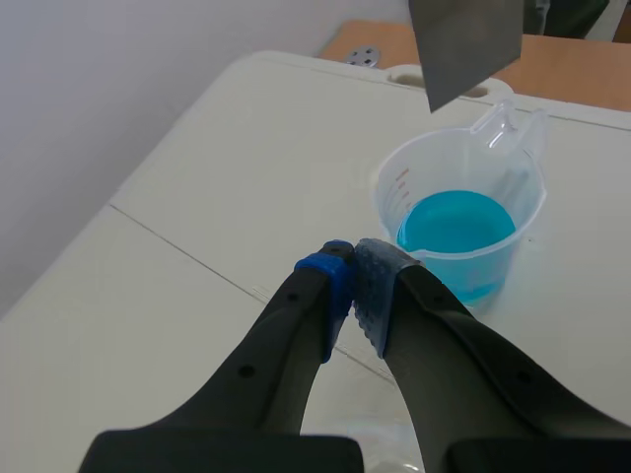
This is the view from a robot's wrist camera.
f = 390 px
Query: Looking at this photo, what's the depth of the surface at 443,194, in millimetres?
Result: 288 millimetres
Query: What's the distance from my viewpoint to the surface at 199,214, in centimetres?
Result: 39.6 centimetres
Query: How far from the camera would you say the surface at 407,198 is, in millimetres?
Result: 284 millimetres
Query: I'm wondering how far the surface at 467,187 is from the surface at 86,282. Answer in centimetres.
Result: 37.8 centimetres
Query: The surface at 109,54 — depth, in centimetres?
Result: 51.3 centimetres
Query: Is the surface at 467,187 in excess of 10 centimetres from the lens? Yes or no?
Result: yes
